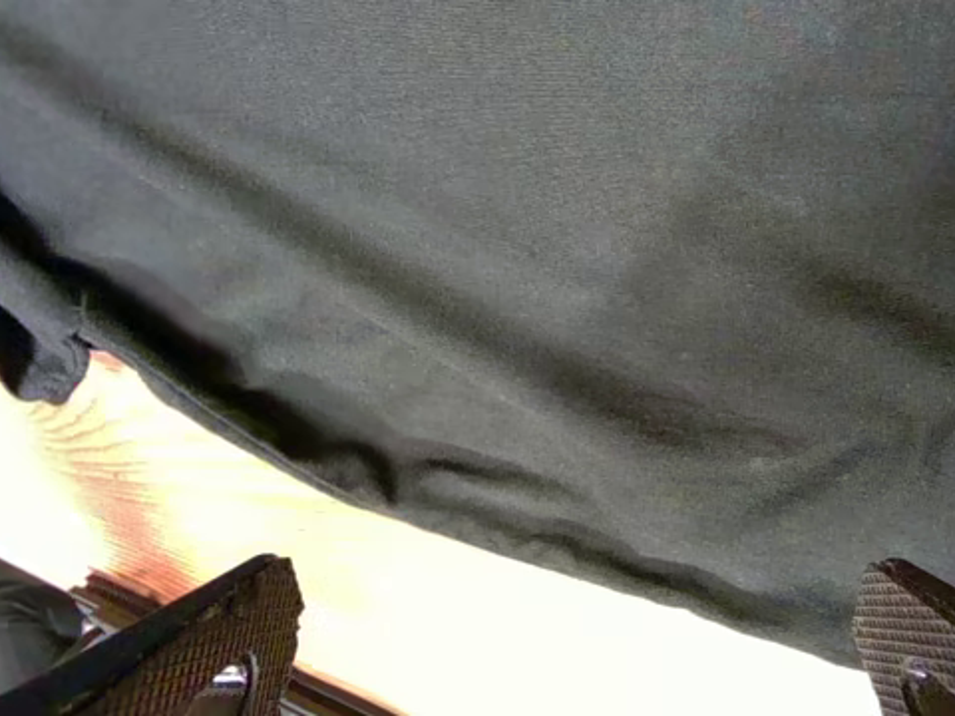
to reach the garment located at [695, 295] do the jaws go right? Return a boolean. true
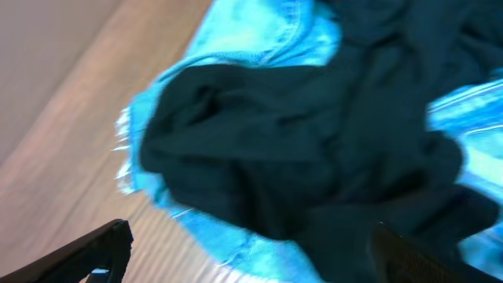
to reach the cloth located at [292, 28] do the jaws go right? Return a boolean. true
